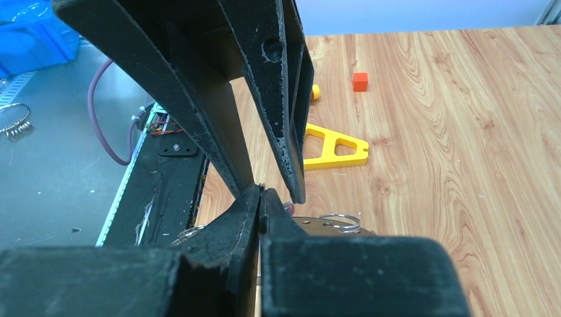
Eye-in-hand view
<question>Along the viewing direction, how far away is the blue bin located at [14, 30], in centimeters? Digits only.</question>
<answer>65.0</answer>
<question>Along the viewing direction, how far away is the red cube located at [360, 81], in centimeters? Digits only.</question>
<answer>57.8</answer>
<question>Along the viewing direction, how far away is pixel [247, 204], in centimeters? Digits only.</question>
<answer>11.7</answer>
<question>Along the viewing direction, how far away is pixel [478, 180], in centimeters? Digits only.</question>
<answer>46.1</answer>
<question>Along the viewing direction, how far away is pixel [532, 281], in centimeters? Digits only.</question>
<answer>37.3</answer>
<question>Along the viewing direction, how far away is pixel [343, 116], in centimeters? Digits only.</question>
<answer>55.8</answer>
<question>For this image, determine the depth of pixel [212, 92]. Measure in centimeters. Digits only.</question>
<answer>14.9</answer>
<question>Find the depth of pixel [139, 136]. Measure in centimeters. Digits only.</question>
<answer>56.3</answer>
